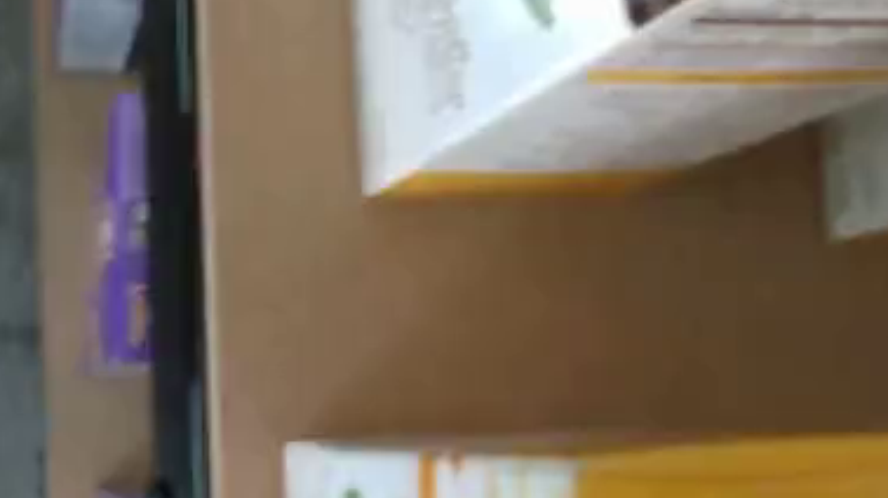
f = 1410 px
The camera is 254 mm above the shelf.
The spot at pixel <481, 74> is 67 mm above the shelf.
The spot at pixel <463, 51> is 62 mm above the shelf.
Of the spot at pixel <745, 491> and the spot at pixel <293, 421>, the spot at pixel <293, 421> is lower.
